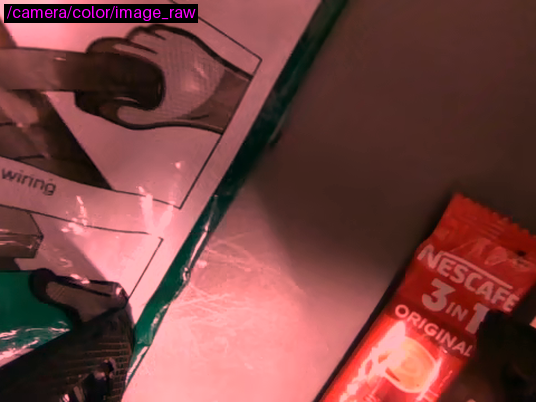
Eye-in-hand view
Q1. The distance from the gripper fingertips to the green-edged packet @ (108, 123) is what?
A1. Around 6.8 centimeters.

